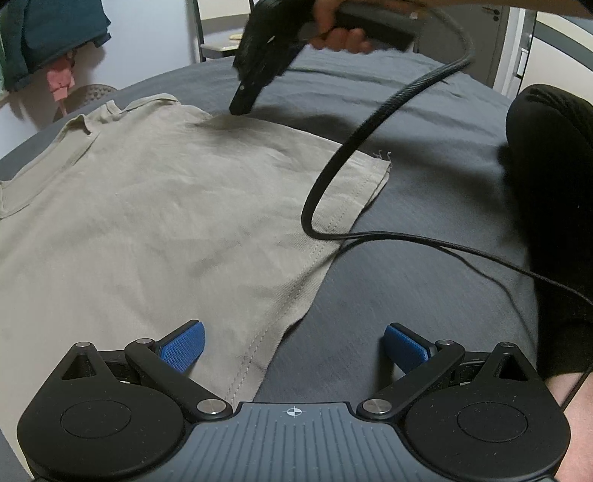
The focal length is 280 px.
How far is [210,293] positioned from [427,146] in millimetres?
328

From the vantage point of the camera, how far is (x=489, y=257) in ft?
0.689

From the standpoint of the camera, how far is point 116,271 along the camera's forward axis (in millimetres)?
188

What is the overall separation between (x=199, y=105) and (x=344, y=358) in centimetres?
43.9

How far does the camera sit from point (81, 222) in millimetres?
228

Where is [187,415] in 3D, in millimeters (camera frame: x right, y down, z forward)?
(-28, 44, 58)

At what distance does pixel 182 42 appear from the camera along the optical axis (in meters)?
1.280

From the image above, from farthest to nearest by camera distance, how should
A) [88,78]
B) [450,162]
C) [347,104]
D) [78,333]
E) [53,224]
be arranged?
[88,78], [347,104], [450,162], [53,224], [78,333]

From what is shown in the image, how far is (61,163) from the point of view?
314 millimetres

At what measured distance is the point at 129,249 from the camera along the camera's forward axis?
20.3 centimetres

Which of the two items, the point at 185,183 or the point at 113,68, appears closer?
the point at 185,183

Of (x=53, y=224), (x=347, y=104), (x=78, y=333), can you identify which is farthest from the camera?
(x=347, y=104)

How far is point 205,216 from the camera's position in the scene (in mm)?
229

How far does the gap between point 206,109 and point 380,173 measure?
0.297 meters

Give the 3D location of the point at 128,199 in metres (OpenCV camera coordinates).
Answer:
(-0.170, -0.045, 0.248)

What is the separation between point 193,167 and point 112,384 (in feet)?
0.856

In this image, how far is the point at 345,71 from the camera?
1.861ft

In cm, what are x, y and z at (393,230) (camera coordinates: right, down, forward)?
(8.2, -1.0, 22.8)

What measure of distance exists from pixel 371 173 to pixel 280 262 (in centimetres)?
14.2

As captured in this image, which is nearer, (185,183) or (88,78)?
(185,183)

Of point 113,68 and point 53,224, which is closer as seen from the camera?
point 53,224

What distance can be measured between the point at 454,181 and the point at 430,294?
0.558 feet

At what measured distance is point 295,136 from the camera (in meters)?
0.325
